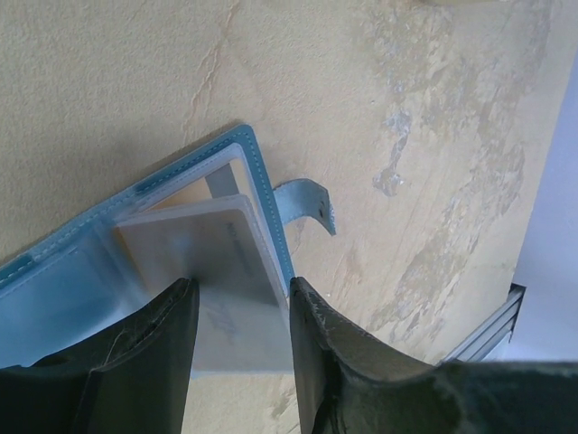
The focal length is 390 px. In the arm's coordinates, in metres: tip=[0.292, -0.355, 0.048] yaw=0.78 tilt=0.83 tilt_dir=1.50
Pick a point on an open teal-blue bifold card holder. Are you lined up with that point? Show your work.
Open teal-blue bifold card holder: pixel (38, 294)
Where the gripper would land, going straight down: (242, 286)
Gap right in the image: about -0.063 m
Gap up in the image: about 0.003 m
Image right, in the arm's axes = (cos(yaw), sin(yaw)) = (cos(0.78), sin(0.78)) = (0.711, 0.703)
Image up, in the arm's axes = (-sin(yaw), cos(yaw)) = (-0.703, 0.711)
Move = gap right * image right + gap up * image up = -0.063 * (0.711, 0.703) + 0.003 * (-0.703, 0.711) = (-0.047, -0.042) m
Target = tip + move = (0.292, -0.355) + (-0.047, -0.042) = (0.245, -0.397) m
Distance to move = sqrt((-0.047)^2 + (-0.042)^2) = 0.063 m
Lined up (within 0.02 m)? 0.063 >= 0.02, so no
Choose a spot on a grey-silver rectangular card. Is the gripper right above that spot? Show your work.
Grey-silver rectangular card: pixel (191, 236)
Where the gripper would land, going straight down: (242, 286)
Gap right in the image: about -0.016 m
Gap up in the image: about 0.022 m
Image right, in the arm's axes = (cos(yaw), sin(yaw)) = (cos(0.78), sin(0.78)) = (0.711, 0.703)
Image up, in the arm's axes = (-sin(yaw), cos(yaw)) = (-0.703, 0.711)
Move = gap right * image right + gap up * image up = -0.016 * (0.711, 0.703) + 0.022 * (-0.703, 0.711) = (-0.027, 0.004) m
Target = tip + move = (0.292, -0.355) + (-0.027, 0.004) = (0.265, -0.351) m
Distance to move = sqrt((-0.027)^2 + 0.004^2) = 0.027 m
Lined up (within 0.02 m)? 0.027 >= 0.02, so no
